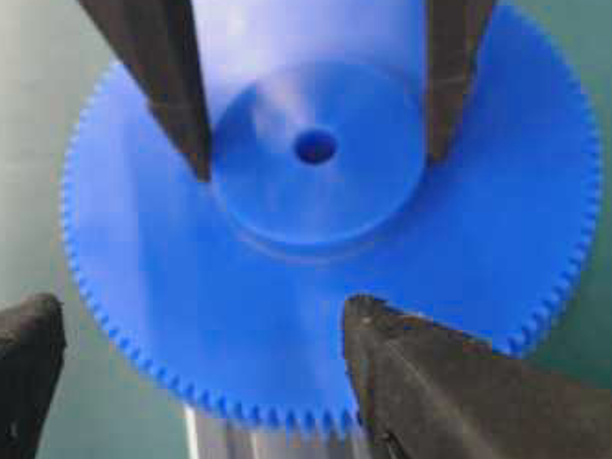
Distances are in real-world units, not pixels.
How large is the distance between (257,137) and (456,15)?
0.074 metres

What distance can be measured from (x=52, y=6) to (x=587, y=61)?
220 mm

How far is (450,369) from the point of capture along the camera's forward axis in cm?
12.4

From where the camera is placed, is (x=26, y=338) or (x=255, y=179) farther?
(x=255, y=179)

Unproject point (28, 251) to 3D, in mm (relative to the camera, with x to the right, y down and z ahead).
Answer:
(-99, 8, 422)

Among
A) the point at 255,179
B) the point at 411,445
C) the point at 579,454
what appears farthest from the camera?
the point at 255,179

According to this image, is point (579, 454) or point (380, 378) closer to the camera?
point (579, 454)

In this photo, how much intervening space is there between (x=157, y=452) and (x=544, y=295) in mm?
151

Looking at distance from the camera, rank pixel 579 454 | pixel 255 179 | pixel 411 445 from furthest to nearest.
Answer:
pixel 255 179, pixel 411 445, pixel 579 454

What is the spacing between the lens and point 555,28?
504mm

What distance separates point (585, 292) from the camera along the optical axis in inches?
16.69

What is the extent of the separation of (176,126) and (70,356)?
0.143 metres

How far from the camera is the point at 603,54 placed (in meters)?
0.496

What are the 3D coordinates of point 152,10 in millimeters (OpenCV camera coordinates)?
(-31, -45, 246)

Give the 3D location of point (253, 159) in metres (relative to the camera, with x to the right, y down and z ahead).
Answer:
(-0.013, -0.017, 0.300)

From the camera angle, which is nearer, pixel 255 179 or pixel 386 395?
pixel 386 395

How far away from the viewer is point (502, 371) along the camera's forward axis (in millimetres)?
125

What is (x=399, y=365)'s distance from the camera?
0.433ft

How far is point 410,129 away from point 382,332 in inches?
6.22

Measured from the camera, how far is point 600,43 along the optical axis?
0.500 metres

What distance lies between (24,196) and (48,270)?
0.036 meters

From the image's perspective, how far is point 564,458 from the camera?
10.0 centimetres

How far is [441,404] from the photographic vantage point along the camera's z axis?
0.116m
